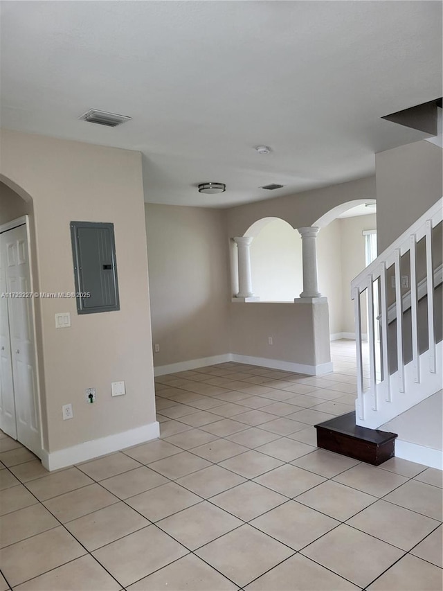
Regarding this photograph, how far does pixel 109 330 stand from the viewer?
11.8 feet

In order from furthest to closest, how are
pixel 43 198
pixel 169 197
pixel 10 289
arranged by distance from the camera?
pixel 169 197 > pixel 10 289 > pixel 43 198

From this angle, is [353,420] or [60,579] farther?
[353,420]

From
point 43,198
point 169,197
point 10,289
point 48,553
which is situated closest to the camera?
point 48,553

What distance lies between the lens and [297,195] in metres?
6.06

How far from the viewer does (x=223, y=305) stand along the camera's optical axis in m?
7.20

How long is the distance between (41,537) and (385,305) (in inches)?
104

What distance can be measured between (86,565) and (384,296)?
249 cm

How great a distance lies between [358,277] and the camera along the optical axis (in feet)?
10.6

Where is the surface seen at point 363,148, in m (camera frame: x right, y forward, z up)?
(1.27, 3.94, 1.32)

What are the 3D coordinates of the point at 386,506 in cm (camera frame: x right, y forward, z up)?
(97, 258, -124)

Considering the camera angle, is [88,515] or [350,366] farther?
[350,366]

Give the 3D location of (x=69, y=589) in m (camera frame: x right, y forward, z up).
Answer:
(-0.69, 2.00, -1.35)

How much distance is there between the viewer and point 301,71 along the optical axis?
238 centimetres

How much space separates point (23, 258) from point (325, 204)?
3.78m

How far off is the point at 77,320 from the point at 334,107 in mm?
2433

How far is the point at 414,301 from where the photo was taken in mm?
2963

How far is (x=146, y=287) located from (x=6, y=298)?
1.30 m

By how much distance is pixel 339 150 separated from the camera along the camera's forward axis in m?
3.96

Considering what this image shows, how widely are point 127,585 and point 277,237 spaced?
22.6 ft

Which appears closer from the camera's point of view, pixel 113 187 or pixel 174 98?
pixel 174 98

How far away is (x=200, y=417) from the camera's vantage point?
4.40 m

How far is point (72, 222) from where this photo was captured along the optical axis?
3.41m
